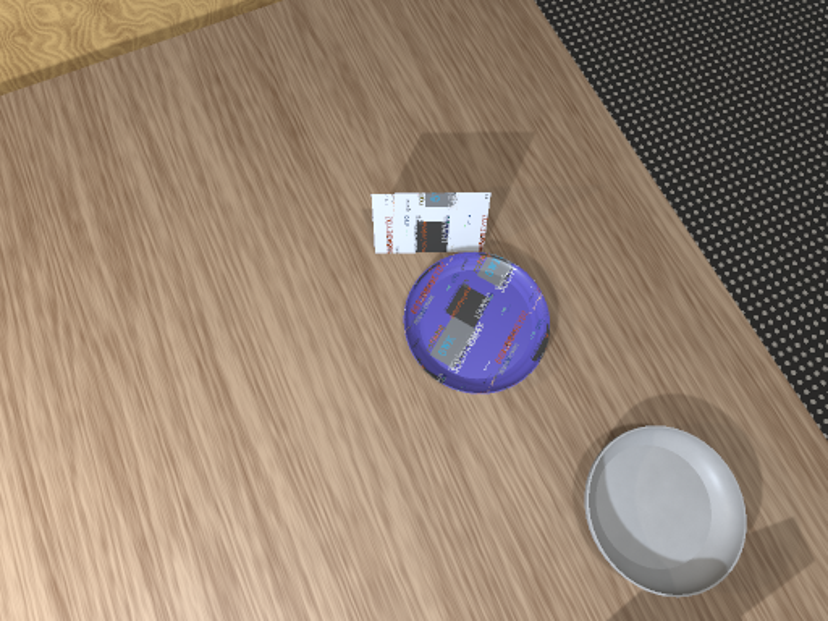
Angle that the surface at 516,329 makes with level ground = 0°
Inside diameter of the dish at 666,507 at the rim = 13 cm
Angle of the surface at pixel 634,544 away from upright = 90°
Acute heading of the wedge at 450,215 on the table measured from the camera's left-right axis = 2°
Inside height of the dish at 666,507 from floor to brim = 2 cm
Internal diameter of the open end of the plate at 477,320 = 14 cm
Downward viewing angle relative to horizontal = 74°
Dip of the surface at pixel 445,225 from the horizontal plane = 62°
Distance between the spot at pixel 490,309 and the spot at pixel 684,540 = 27 cm
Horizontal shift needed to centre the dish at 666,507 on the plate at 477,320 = 23 cm
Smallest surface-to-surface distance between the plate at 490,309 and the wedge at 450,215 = 1 cm
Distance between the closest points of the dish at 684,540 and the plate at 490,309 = 9 cm
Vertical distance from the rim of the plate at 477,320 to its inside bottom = 1 cm
